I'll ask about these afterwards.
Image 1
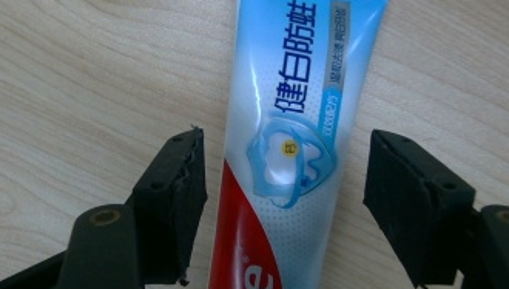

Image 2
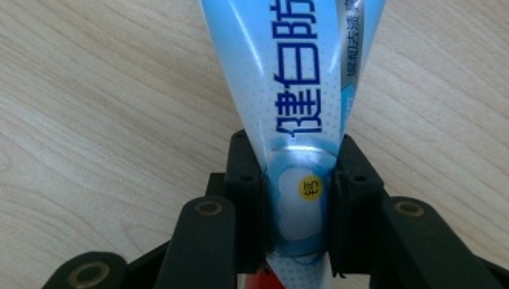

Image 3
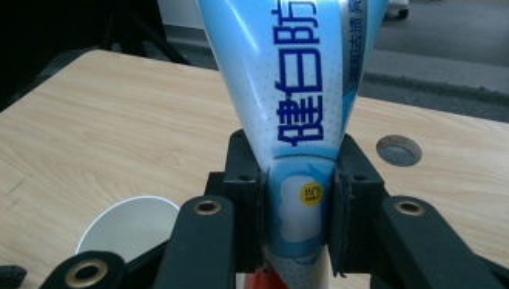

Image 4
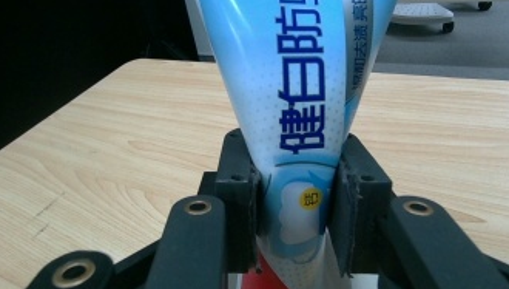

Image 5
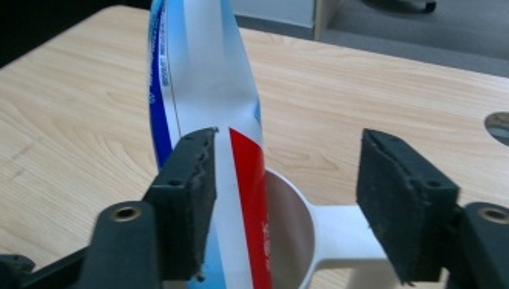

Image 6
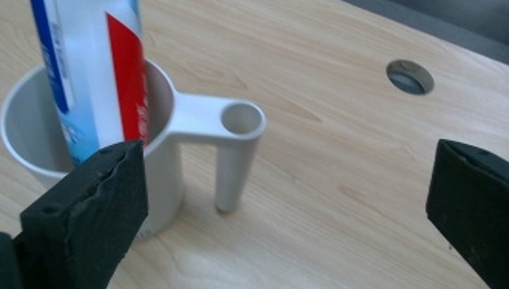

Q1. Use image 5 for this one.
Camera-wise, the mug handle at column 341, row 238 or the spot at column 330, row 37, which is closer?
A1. The mug handle at column 341, row 238.

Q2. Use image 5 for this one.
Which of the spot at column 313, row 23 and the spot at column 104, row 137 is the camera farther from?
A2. The spot at column 313, row 23.

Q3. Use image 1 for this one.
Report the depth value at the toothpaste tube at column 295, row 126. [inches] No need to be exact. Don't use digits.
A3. Four inches.

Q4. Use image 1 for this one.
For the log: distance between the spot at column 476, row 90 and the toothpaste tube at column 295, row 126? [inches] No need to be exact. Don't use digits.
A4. Three inches.

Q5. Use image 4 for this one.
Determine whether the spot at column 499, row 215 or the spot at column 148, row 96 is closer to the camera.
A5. The spot at column 499, row 215.

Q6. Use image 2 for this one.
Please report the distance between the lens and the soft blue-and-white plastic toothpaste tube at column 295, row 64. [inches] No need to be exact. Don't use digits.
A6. Three inches.

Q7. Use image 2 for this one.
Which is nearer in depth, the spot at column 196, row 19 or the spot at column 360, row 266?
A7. The spot at column 360, row 266.

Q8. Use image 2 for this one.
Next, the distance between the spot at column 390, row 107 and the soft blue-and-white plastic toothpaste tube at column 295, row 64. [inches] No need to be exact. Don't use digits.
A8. Three inches.

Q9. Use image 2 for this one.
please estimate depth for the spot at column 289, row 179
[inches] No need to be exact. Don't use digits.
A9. Three inches.

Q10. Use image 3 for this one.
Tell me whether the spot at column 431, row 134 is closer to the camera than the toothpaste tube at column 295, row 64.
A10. No.

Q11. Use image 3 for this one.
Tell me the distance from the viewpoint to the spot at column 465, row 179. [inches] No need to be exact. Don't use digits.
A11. Fourteen inches.

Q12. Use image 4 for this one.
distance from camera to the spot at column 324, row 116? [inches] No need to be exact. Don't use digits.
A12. Three inches.

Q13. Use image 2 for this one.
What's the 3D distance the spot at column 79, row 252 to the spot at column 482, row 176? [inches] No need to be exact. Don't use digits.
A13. Seven inches.

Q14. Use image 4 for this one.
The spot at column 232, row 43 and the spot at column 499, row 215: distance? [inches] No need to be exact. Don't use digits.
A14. Nine inches.

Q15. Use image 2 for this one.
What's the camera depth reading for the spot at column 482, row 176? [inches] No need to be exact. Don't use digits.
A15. Five inches.

